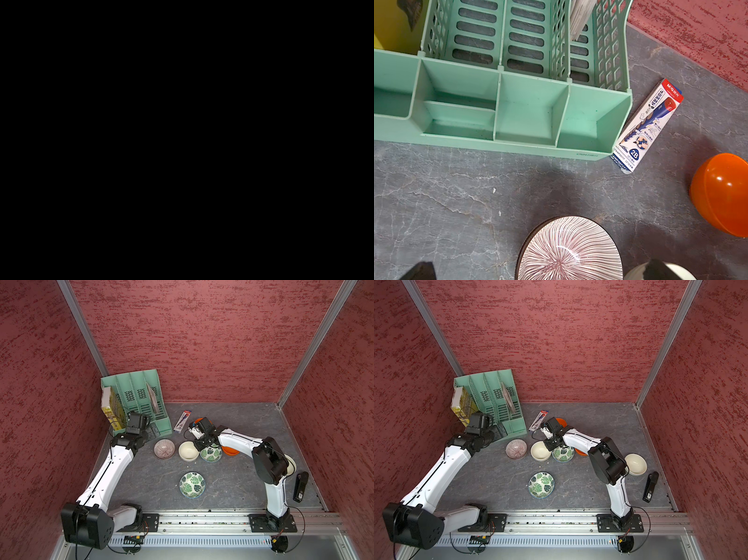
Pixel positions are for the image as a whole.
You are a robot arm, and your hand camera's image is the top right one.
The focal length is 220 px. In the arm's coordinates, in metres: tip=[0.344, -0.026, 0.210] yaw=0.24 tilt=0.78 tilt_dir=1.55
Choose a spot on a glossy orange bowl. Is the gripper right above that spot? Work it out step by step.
Glossy orange bowl: pixel (727, 195)
Spot straight below the gripper: (501, 233)
Offset right in the picture ≈ 0.360 m
Offset up in the picture ≈ 0.050 m
Picture right, in the arm's axes = (cos(yaw), sin(yaw)) = (cos(0.24), sin(0.24)) = (0.971, 0.238)
Picture up, in the arm's axes = (-sin(yaw), cos(yaw)) = (-0.238, 0.971)
Move = offset right × picture right + offset up × picture up = 0.360 × (0.971, 0.238) + 0.050 × (-0.238, 0.971) = (0.338, 0.134) m
Goal = tip + move = (0.344, -0.026) + (0.338, 0.134) = (0.682, 0.108) m
Length of the move = √(0.338² + 0.134²) = 0.364 m
Lined up (within 0.02 m)? 0.364 ≥ 0.02, so no
